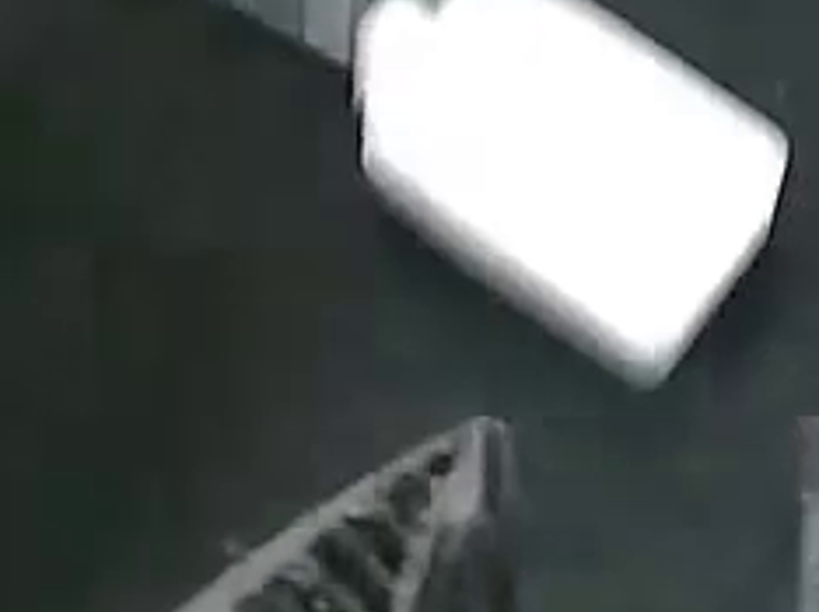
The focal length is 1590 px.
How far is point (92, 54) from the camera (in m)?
0.21
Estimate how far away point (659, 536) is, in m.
0.20
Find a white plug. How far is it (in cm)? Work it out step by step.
Location: (558, 152)
Edges: (361, 21), (738, 276)
Apparent size = √((738 − 361)² + (276 − 21)²) = 455 px
Real size ≈ 5.7 cm
Depth = focal length × real size ÷ apparent size = 1590 × 5.7 ÷ 455 = 19.9 cm
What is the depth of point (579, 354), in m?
0.21
